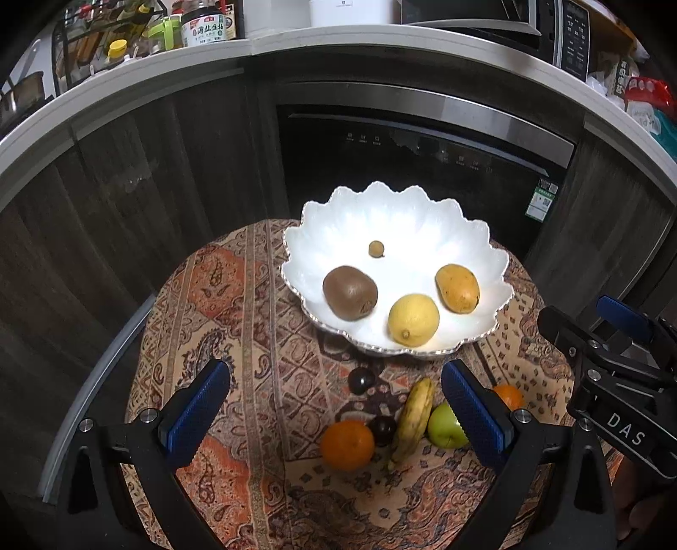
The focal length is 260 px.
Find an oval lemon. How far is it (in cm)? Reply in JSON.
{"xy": [414, 320], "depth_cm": 24.2}
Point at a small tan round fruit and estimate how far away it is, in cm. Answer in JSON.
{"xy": [376, 248], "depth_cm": 35.8}
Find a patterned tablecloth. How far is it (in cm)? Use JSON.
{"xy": [254, 338], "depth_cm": 29.4}
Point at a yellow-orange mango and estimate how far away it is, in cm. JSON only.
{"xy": [458, 287], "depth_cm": 28.7}
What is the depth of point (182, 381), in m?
0.25
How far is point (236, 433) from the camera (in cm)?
22.2
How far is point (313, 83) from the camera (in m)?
0.39
